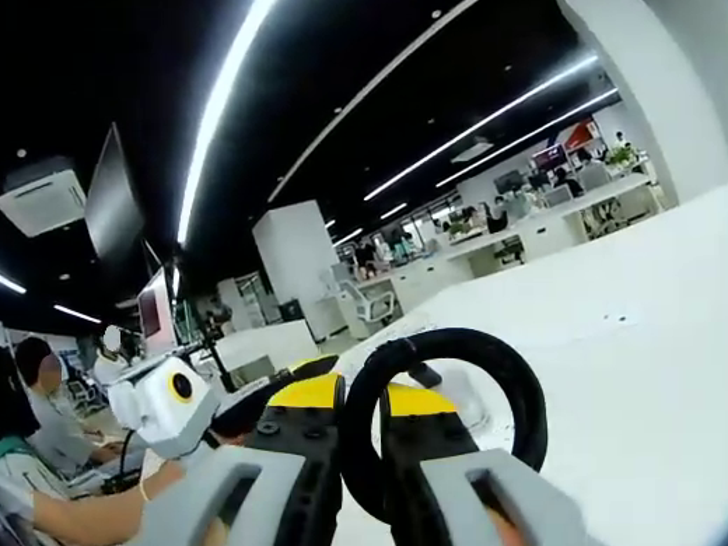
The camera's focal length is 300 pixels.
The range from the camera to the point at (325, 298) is 488cm.
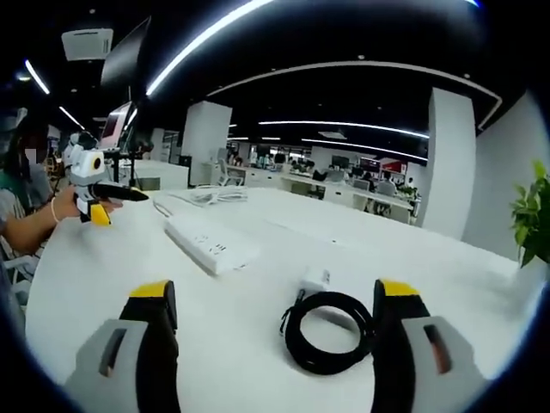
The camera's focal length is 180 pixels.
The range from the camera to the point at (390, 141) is 420cm.
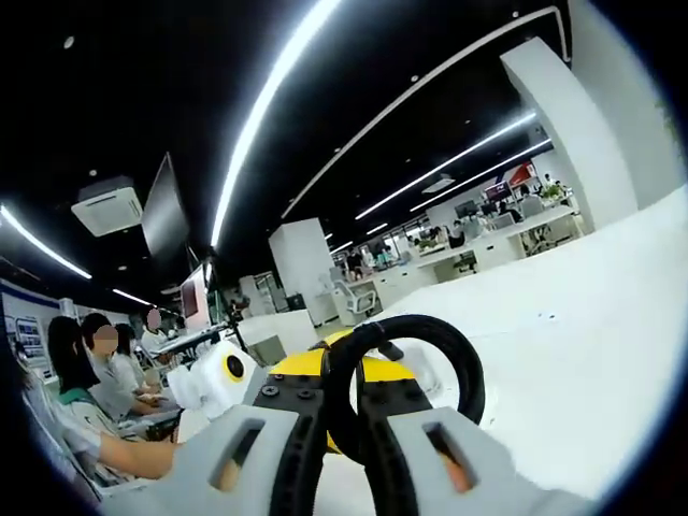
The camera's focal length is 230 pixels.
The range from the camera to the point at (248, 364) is 20cm.
